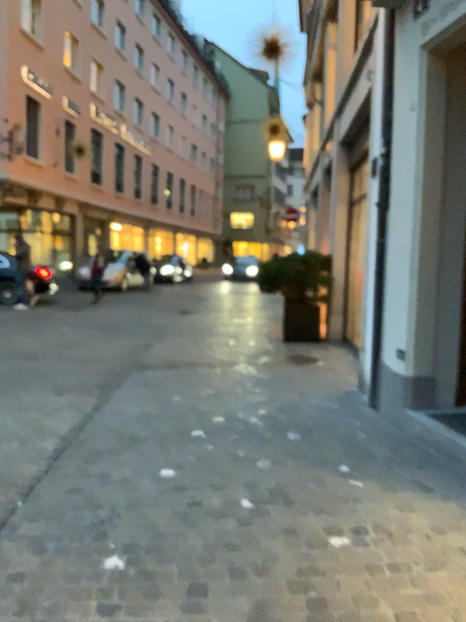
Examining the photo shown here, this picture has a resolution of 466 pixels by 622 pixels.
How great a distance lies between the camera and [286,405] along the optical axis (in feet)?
15.0

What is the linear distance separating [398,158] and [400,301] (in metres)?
1.10

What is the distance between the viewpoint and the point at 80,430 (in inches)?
154

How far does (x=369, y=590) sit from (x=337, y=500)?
751mm

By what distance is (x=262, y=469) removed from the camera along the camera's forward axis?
3.19 m

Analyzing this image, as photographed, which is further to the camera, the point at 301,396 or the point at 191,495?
the point at 301,396

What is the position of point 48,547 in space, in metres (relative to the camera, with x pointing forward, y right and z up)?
(2.34, -0.82, -1.08)

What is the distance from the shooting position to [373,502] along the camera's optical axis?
2742 millimetres

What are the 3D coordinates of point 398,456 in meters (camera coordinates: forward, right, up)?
(3.38, 1.07, -0.98)

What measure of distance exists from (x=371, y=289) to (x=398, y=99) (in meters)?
1.56

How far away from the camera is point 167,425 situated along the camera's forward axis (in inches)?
159

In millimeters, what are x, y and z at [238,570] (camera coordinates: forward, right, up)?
(2160, 24, -1100)

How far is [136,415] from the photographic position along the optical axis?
14.1 ft

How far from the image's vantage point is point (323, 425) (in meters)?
4.04

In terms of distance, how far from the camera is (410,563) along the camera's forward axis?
7.21 ft

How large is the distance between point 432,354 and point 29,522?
9.70ft

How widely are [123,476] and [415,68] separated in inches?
135

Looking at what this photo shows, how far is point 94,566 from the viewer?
2.19m

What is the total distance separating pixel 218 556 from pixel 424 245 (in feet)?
8.67
